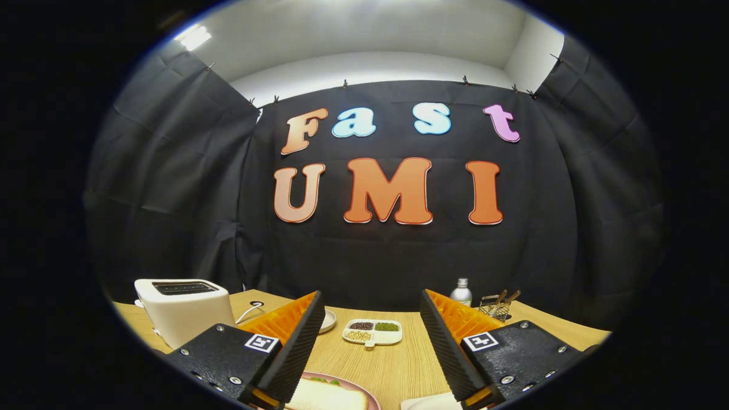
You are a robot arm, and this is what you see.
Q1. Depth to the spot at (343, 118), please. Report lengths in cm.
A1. The spot at (343, 118) sits about 101.0 centimetres away.

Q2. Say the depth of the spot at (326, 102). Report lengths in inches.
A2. Depth: 43.2 inches.

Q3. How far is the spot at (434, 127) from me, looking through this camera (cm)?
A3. The camera is 87.8 centimetres from the spot at (434, 127).

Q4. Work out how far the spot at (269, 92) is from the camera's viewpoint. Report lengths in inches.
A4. Its depth is about 54.2 inches.

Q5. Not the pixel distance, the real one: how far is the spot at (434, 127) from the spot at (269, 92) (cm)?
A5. Approximately 148.9 centimetres.

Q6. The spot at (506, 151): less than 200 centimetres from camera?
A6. Yes

